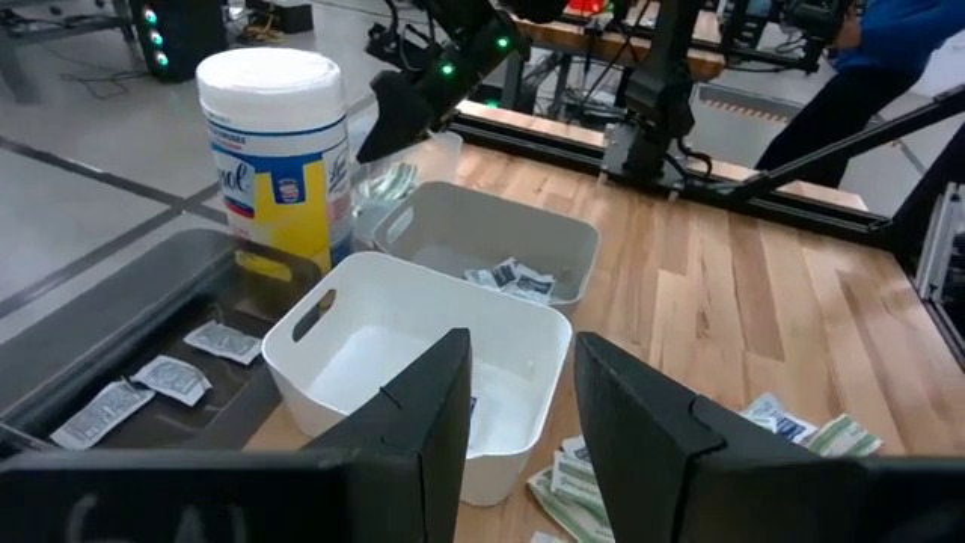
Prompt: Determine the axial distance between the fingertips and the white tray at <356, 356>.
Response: 27.3cm

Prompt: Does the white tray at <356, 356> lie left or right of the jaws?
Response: Left

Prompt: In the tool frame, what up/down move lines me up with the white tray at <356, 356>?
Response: 15.3cm down

